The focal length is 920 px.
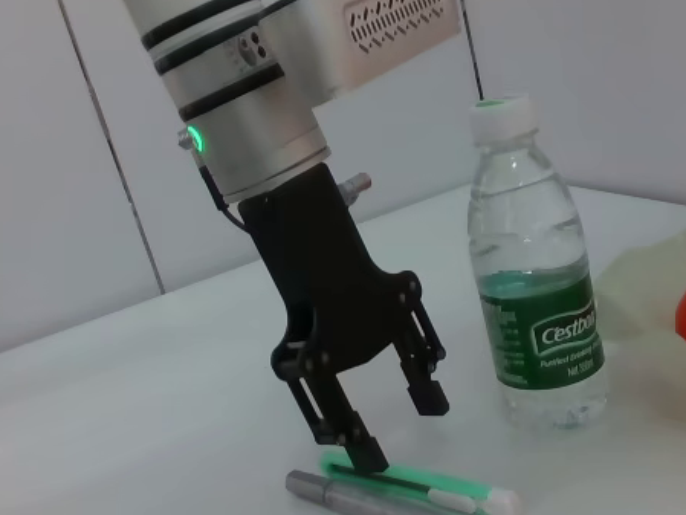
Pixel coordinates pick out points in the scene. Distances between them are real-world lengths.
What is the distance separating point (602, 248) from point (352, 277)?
382 millimetres

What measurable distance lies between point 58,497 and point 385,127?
577 millimetres

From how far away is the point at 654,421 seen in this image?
0.477m

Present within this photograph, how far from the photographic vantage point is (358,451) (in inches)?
17.75

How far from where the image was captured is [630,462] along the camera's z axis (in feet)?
1.467

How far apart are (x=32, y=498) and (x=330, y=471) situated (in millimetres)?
205

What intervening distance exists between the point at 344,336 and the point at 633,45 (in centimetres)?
50.3

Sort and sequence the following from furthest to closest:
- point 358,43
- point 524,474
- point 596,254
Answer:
1. point 596,254
2. point 524,474
3. point 358,43

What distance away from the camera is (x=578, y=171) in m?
0.938

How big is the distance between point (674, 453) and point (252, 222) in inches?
9.12

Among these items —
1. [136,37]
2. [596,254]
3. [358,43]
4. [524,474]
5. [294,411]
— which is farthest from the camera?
[136,37]

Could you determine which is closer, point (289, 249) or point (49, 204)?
point (289, 249)

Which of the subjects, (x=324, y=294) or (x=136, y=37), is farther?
(x=136, y=37)

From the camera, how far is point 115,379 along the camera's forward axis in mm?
751

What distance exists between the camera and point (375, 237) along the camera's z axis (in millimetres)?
952

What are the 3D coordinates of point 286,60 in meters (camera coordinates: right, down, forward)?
(-0.023, -0.082, 0.390)

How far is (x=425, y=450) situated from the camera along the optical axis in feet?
1.673

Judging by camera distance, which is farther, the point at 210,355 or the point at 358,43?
the point at 210,355

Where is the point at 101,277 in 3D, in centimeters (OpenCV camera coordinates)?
(-24.2, 2.0, 93.7)

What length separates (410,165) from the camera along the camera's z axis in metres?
1.040

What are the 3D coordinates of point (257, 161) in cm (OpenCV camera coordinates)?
(-3.7, -4.2, 40.4)

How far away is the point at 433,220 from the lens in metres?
0.961

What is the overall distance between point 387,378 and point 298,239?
22.4cm
